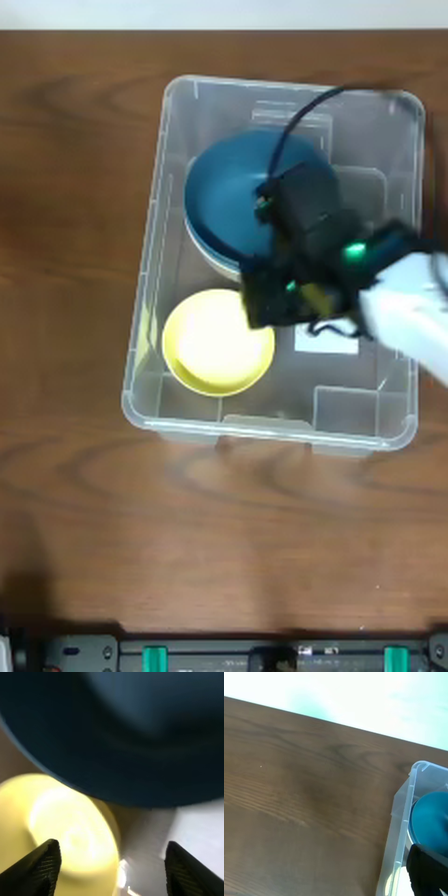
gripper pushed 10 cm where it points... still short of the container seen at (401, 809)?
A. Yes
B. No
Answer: A
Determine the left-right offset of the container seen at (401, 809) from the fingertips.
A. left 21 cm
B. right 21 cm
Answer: B
